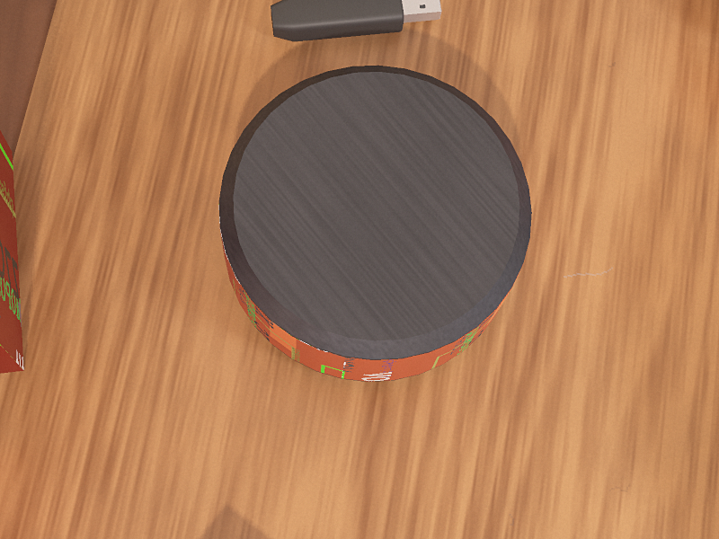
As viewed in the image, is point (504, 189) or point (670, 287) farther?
point (670, 287)

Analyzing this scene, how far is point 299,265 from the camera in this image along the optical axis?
0.326 m

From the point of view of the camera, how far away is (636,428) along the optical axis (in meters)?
0.354

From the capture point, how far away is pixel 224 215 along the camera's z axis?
332 millimetres

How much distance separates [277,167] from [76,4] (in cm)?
9.9

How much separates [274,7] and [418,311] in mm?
113

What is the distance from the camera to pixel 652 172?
37.8 cm

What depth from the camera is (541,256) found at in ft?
1.207

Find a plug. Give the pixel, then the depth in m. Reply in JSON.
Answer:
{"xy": [347, 17], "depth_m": 0.377}

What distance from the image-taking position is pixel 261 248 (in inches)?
12.88

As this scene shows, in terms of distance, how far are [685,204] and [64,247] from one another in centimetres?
18.5

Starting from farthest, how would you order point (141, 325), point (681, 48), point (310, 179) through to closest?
point (681, 48) → point (141, 325) → point (310, 179)

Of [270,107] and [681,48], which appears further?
[681,48]

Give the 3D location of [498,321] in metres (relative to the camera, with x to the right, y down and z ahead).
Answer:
(0.040, 0.015, 0.361)

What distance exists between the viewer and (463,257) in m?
0.329

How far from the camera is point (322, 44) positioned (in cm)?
38.5

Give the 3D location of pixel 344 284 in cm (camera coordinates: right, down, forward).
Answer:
(-0.4, 0.4, 32.5)

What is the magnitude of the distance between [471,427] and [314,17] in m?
0.132
